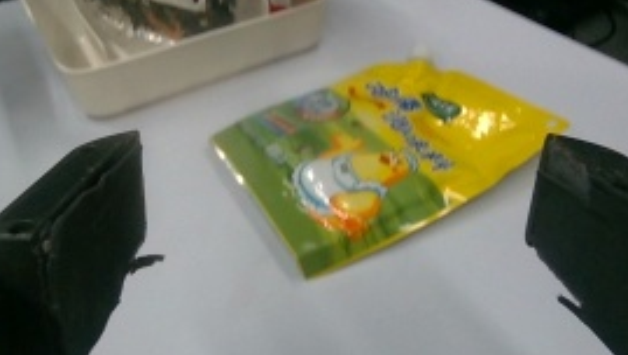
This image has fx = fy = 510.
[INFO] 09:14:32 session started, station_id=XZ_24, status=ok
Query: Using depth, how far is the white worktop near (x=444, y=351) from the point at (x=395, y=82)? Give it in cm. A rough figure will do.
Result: 21
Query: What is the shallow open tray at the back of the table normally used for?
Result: Holding small items
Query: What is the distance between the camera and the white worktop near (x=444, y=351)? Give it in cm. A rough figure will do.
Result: 26
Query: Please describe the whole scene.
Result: A shiny yellow and green pouch with a cartoon duck on it lies on a white table. Behind it is a cream-coloured tray with some items inside, and two dark gripper jaws show at the left and right edges. The picture is rather blurry.
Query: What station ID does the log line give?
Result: The station ID is XZ_24.
